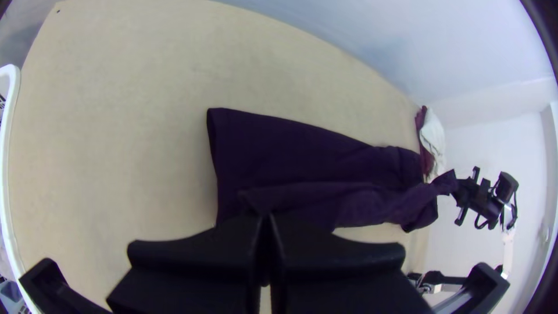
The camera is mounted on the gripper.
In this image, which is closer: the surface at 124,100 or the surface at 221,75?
surface at 124,100

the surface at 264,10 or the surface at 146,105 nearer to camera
surface at 146,105

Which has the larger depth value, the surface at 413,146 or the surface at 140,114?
surface at 413,146

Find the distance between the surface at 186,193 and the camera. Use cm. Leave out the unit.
20.3

